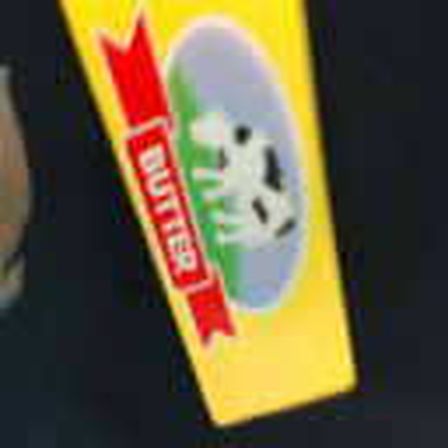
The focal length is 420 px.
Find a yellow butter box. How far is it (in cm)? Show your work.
Position in the image: (208, 106)
Edge pixels: (140, 217), (319, 157)
Size in pixels = √((319 − 140)² + (217 − 157)²) = 189 px
Real size ≈ 3.3 cm
Distance from the camera = focal length × real size ÷ size in pixels = 420 × 3.3 ÷ 189 = 7.3 cm
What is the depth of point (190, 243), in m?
0.079
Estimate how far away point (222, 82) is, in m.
0.068
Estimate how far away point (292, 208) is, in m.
0.077
